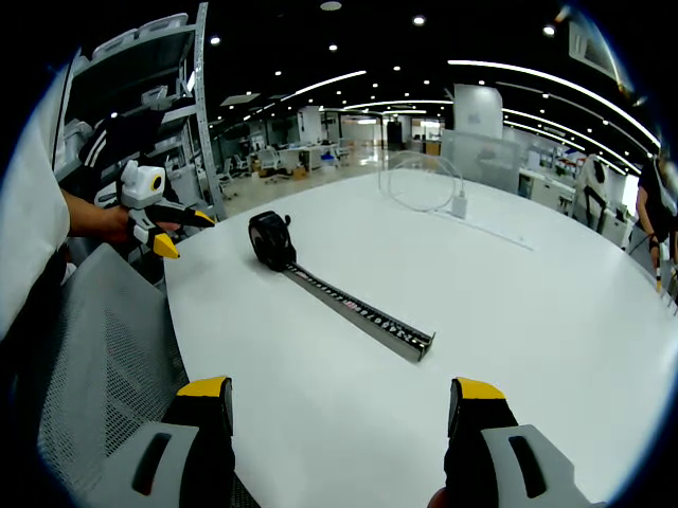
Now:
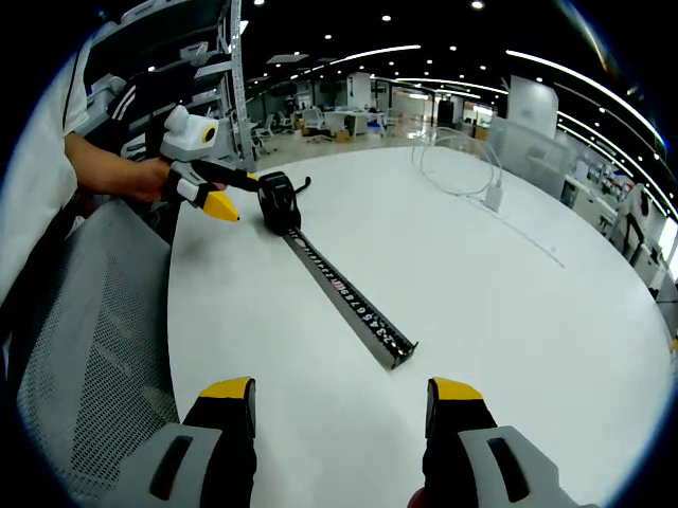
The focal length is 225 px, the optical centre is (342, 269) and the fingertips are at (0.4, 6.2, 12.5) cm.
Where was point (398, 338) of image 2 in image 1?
[416, 335]
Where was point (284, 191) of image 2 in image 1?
[279, 228]
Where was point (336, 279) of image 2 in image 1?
[346, 300]
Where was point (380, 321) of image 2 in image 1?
[397, 325]
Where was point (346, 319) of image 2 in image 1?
[366, 331]
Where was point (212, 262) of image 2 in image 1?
[216, 303]
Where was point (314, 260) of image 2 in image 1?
[320, 288]
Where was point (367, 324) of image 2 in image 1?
[387, 330]
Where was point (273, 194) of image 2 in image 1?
[269, 232]
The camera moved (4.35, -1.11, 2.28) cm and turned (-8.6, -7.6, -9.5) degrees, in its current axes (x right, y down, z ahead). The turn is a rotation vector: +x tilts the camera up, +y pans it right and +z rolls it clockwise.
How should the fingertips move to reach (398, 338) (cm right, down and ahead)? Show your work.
Same point in image 1: (416, 335)
Lens distortion: small
Without the rotation = (416, 335) rotated by (8.6, 7.6, 9.5) degrees = (438, 316)
Disparity in x = 438 - 398 = 40 px
Pixels from centre = 438 - 342 = 96 px
Depth = (focal length * move right - pixels from centre * move ahead) / disparity = (225 * 4.35 - 96 * 2.28) / 40 = (978.75 - 218.88) / 40 = 759.87 / 40 = 19.0 cm
Right of the camera ~ 5.0 cm
Down from the camera ~ 6.2 cm
Offset = (right, down, depth) - fingertips = (5.0, 6.2, 19.0) - (0.4, 6.2, 12.5) = (4.6, 0.0, 6.5) cm
Between the fingers? no
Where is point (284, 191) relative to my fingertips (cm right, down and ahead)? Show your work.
Same point in image 1: (279, 228)
Lens distortion: small
Without the rotation = (279, 228) rotated by (8.6, 7.6, 9.5) degrees = (319, 186)
Disparity in x = 319 - 284 = 35 px
Pixels from centre = 319 - 342 = -23 px
Depth = (focal length * move right - pixels from centre * move ahead) / disparity = (225 * 4.35 - (-23) * 2.28) / 35 = (978.75 - (-52.44)) / 35 = 1031.19 / 35 = 29.5 cm
Right of the camera ~ -8.1 cm
Down from the camera ~ -11.0 cm
Offset = (right, down, depth) - fingertips = (-8.1, -11.0, 29.5) - (0.4, 6.2, 12.5) = (-8.5, -17.2, 17.0) cm
Between the fingers? no
